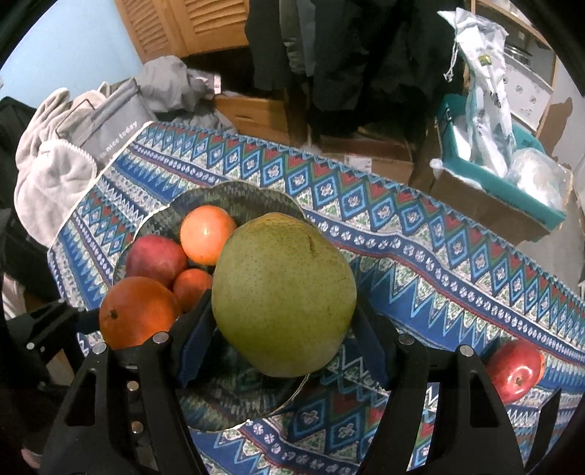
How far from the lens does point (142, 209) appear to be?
1.019 feet

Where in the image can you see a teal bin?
(505,190)

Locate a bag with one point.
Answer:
(102, 121)

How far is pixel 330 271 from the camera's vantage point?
0.300ft

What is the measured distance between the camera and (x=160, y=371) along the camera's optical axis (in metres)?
0.055

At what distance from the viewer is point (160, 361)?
0.060m

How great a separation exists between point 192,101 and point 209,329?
772 millimetres

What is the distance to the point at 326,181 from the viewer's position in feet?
0.832

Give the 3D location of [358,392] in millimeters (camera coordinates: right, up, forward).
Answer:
(60, -124, 141)

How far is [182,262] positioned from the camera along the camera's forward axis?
21.3 centimetres

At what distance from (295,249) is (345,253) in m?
0.139

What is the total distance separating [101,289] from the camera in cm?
24.7

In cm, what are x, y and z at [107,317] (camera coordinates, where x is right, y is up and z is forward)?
(-11.1, -5.1, 10.4)

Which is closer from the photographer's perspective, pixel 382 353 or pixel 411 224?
pixel 382 353

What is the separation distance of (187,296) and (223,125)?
2.545 feet

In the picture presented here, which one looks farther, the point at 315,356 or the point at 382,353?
the point at 315,356

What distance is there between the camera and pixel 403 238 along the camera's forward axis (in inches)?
7.34

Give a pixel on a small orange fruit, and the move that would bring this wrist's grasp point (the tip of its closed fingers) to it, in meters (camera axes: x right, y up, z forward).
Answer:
[192, 289], offset (-0.084, -0.012, 0.062)

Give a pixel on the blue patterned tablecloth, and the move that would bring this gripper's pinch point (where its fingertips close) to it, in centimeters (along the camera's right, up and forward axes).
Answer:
(402, 234), offset (11.0, 3.8, 6.0)

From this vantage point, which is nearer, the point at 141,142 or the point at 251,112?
the point at 141,142

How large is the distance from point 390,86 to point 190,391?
631mm

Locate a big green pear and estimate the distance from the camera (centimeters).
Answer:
(283, 292), 8.4 centimeters
